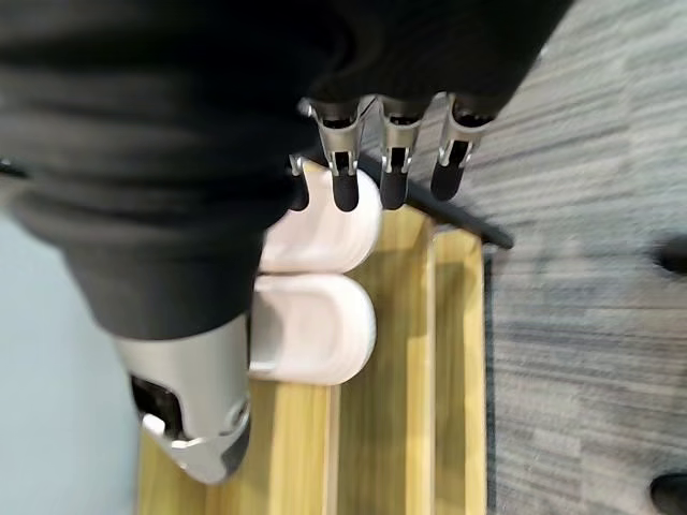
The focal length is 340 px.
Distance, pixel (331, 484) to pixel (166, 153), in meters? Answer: 0.278 m
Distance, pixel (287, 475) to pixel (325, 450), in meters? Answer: 0.059 m
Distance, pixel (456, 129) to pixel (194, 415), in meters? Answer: 0.133 m
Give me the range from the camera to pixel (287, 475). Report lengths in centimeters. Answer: 28.9 cm
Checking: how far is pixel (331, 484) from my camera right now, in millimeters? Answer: 258 mm
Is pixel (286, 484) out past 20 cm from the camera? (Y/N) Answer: Y
